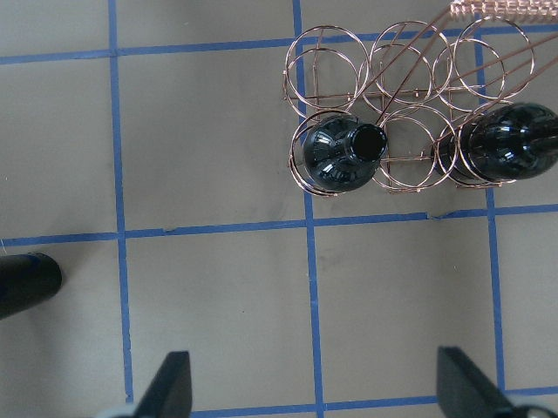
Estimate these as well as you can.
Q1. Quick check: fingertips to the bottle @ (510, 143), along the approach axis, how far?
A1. 217 millimetres.

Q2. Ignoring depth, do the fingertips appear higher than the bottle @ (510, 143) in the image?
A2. No.

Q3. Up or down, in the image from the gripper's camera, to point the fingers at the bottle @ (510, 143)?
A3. Up.

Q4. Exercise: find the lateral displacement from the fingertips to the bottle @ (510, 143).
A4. 194 millimetres to the right.

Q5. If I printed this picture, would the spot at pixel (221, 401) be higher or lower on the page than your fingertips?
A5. Lower.

